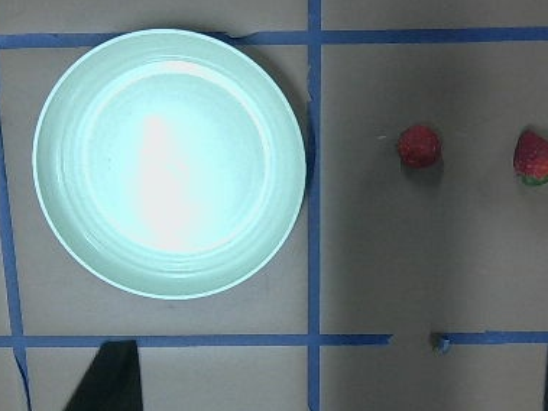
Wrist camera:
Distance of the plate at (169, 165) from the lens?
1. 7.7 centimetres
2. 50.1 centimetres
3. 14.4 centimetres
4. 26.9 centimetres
2. 50.1 centimetres
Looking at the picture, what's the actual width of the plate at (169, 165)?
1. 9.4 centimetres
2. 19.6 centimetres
2. 19.6 centimetres
